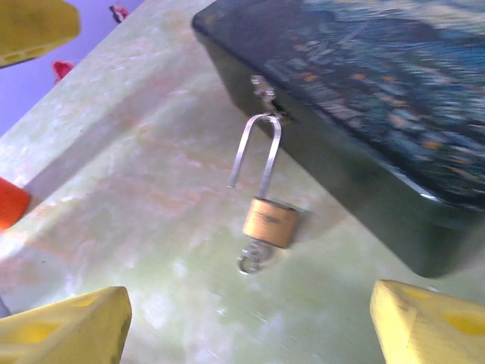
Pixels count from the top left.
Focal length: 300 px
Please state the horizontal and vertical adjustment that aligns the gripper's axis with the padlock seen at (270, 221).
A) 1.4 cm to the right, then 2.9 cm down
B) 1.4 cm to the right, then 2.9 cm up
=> A) 1.4 cm to the right, then 2.9 cm down
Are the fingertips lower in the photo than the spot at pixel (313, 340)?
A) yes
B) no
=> B) no
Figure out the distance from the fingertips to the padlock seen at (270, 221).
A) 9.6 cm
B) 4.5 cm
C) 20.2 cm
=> A) 9.6 cm
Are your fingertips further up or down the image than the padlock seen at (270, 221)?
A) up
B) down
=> B) down
